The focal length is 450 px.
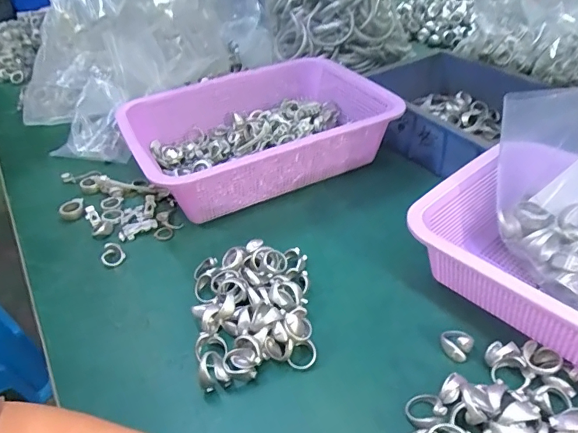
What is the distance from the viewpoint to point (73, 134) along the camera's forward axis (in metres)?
0.575

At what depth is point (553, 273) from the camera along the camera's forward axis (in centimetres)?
37.8

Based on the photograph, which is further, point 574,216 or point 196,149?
point 196,149

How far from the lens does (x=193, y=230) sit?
487mm

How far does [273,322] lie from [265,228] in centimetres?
15.7

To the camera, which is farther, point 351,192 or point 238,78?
point 238,78

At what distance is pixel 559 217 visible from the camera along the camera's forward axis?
1.291 feet

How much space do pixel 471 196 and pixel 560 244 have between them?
83 millimetres

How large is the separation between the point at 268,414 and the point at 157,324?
12.9 centimetres

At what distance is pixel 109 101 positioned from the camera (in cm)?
61.8

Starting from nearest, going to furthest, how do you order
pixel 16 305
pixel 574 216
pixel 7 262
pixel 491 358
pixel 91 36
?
1. pixel 491 358
2. pixel 574 216
3. pixel 91 36
4. pixel 16 305
5. pixel 7 262

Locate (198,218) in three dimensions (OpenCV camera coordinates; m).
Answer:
(-0.097, 0.002, 0.484)

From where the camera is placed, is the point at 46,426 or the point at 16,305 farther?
the point at 16,305

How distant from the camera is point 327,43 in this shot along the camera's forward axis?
2.297ft

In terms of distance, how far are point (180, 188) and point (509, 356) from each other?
1.013 ft

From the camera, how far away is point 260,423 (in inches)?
12.93

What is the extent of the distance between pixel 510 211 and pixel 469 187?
0.041m

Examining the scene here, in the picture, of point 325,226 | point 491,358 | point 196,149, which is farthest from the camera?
point 196,149

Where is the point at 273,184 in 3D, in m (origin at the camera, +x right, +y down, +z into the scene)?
(-0.017, -0.036, 0.504)

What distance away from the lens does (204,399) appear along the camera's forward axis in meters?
0.336

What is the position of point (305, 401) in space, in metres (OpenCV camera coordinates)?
(0.012, 0.139, 0.337)

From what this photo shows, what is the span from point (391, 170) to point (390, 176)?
1.3 cm

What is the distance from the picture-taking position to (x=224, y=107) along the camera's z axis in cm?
64.1
